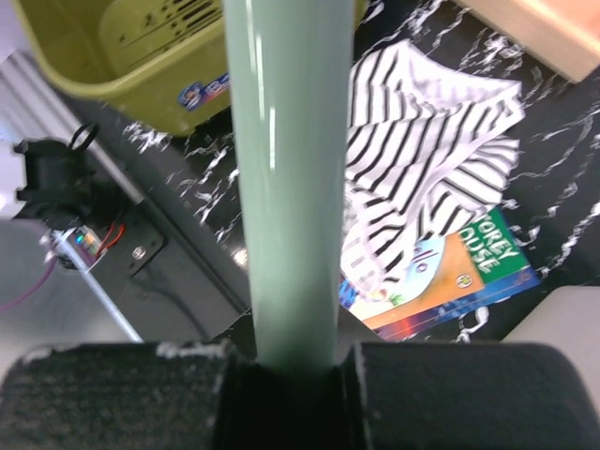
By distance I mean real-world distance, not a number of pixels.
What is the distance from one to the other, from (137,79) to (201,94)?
88 mm

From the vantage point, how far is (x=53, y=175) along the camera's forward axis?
37.0cm

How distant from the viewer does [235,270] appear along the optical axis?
46.8cm

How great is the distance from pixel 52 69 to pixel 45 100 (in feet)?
0.84

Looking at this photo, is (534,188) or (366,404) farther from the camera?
(534,188)

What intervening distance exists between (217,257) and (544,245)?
392 mm

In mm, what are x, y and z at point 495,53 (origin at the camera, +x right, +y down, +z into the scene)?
(242, -221, 458)

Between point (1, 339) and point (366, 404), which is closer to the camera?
point (366, 404)

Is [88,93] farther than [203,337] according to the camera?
No

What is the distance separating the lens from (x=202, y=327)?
46.0cm

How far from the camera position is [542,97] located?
0.44 m

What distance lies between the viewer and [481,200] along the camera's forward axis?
0.38 metres

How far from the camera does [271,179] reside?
5.2 cm

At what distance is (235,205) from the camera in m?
0.48

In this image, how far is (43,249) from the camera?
0.51 meters

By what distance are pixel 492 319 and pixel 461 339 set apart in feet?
0.14

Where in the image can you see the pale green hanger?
[285, 169]

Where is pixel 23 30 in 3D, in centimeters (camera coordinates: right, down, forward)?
(-27.5, -19.5, 35.8)
